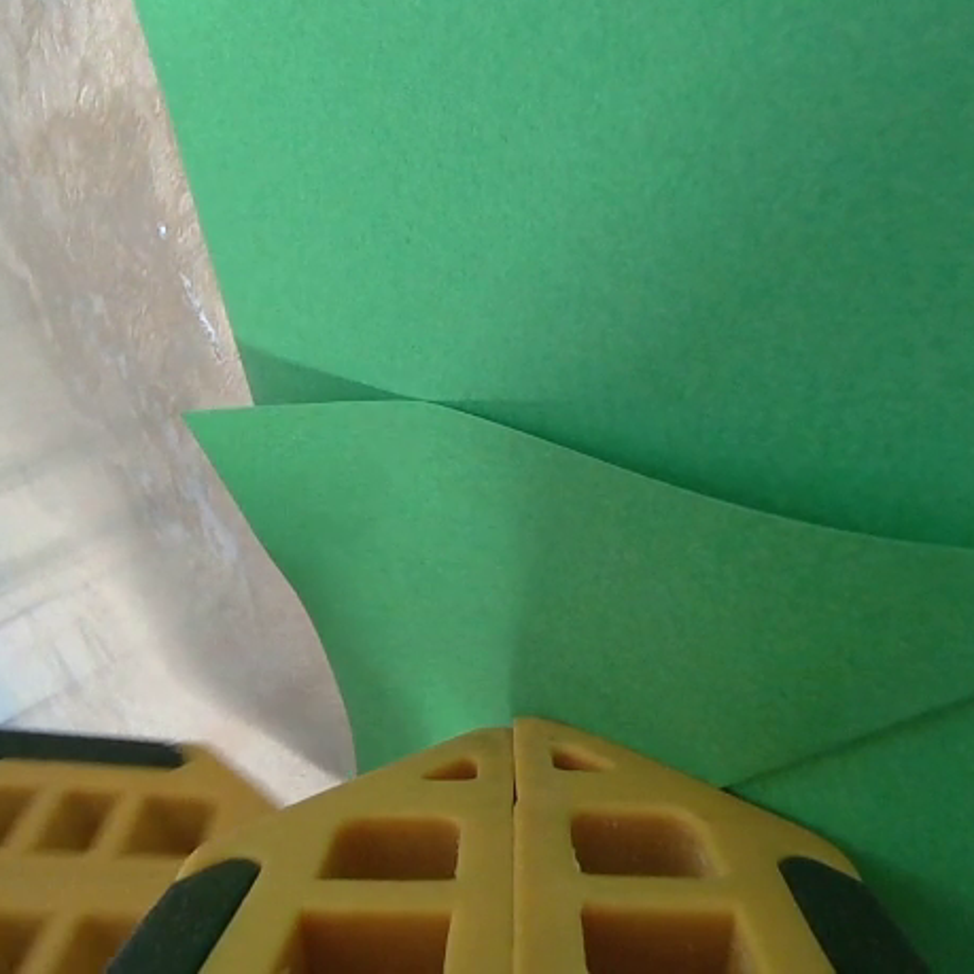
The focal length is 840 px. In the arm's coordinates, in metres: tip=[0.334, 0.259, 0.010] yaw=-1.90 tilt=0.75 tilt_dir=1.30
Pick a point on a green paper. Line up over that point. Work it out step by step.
Green paper: pixel (803, 236)
Where the gripper would land: (523, 760)
Offset right in the picture ≈ 0.024 m
Offset up in the picture ≈ 0.063 m
Picture right, in the arm's axes = (cos(yaw), sin(yaw)) = (cos(-1.90), sin(-1.90)) = (-0.323, -0.946)
Picture up, in the arm's axes = (-sin(yaw), cos(yaw)) = (0.946, -0.323)
Move = offset right · picture right + offset up · picture up = 0.024 · (-0.323, -0.946) + 0.063 · (0.946, -0.323) = (0.052, -0.043) m
New position = tip + move = (0.334, 0.259) + (0.052, -0.043) = (0.386, 0.216) m
Length of the move = √(0.052² + (-0.043)²) = 0.067 m
Lined up to begin with (within 0.02 m)? 0.067 ≥ 0.02, so no
